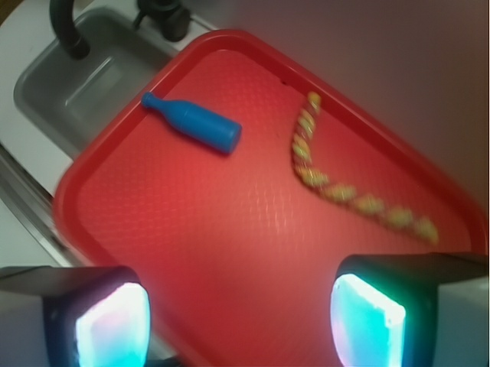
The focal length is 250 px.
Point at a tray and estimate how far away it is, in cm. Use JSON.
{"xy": [235, 250], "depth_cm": 25.7}
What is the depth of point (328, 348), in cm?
23.9
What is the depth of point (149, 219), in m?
0.263
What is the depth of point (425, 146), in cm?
25.8
